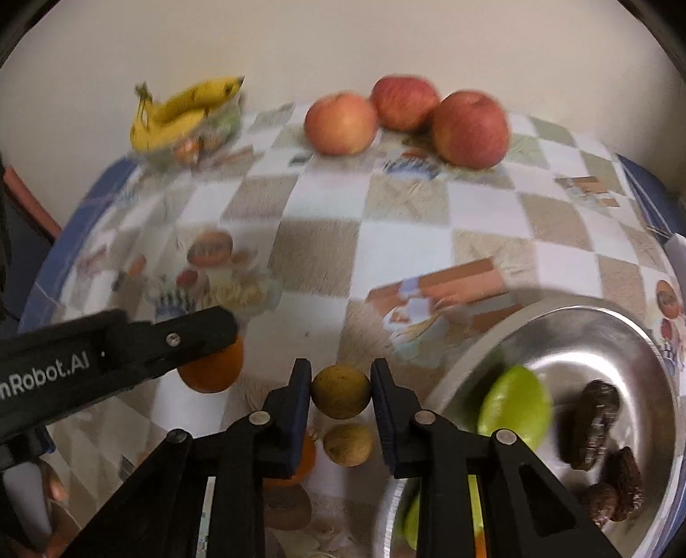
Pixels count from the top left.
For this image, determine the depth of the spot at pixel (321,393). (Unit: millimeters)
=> 108 millimeters
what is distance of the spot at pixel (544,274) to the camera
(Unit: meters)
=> 0.155 meters
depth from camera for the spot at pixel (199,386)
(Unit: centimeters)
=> 10.7 centimeters
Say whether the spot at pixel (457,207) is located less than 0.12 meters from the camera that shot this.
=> No
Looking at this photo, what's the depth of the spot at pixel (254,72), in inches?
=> 12.3 inches
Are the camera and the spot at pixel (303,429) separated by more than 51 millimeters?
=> Yes
